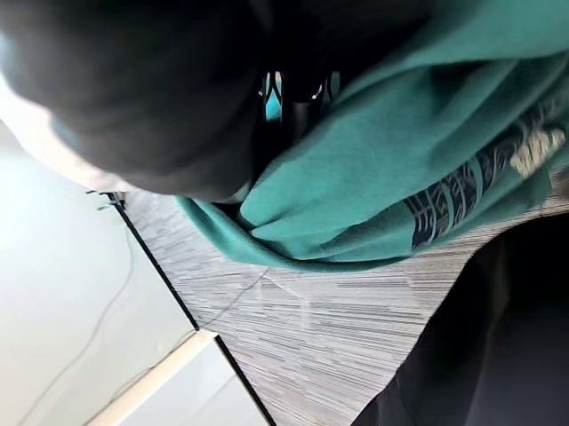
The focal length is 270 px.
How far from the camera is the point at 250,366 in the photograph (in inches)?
69.69

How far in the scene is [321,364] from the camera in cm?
126.4

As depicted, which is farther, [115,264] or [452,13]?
[115,264]

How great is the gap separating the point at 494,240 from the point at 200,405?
1.950 metres

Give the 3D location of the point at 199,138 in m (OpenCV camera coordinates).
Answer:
(-0.018, -0.019, 0.061)

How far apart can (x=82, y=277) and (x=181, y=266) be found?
1.914 ft

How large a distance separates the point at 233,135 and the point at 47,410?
2116 millimetres

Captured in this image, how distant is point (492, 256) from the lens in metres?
0.196

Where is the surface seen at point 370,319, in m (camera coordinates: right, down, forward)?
(0.335, 0.348, 0.970)

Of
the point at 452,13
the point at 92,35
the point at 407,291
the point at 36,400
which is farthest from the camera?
the point at 36,400

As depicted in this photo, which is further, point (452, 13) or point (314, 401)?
point (314, 401)

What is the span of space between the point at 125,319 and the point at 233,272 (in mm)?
885

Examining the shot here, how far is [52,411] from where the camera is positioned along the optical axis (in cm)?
143.4

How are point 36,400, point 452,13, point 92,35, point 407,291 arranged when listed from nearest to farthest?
point 92,35 → point 452,13 → point 407,291 → point 36,400

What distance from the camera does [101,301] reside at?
1.669 metres

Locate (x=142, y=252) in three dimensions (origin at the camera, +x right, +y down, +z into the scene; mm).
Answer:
(-950, 207, 1889)

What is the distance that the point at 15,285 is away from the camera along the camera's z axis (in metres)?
1.450

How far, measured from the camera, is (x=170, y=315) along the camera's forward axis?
1884 millimetres

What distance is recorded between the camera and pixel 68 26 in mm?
38

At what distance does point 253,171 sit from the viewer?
8.0 centimetres

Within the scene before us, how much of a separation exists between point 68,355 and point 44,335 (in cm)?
17.0

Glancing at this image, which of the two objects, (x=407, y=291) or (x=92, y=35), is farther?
(x=407, y=291)

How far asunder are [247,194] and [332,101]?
1.50 inches
